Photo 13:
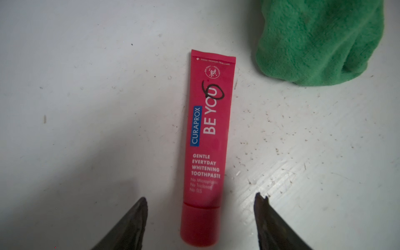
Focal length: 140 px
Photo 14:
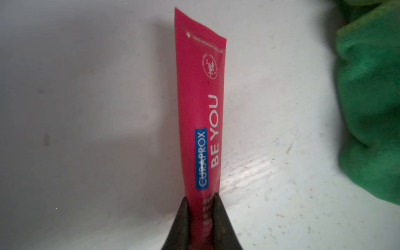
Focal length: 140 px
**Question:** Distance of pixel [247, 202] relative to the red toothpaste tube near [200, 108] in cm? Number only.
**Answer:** 8.6

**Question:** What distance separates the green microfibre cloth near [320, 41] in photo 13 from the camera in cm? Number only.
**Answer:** 9.7

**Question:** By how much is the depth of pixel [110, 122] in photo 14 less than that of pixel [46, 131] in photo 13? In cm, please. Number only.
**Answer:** 2.7

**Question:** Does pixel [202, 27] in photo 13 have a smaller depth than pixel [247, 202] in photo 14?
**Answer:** No.

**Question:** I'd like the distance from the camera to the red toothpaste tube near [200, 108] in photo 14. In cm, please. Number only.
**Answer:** 7.9

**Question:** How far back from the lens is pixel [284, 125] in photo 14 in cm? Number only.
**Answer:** 11.4

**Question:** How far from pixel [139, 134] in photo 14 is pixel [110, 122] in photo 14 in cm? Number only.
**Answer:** 2.3

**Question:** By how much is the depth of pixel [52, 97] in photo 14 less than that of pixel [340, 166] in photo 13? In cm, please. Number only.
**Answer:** 2.1

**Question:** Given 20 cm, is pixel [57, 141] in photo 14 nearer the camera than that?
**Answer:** Yes.

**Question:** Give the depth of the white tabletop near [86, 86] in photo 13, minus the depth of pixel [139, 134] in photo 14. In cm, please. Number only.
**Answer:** 3.2

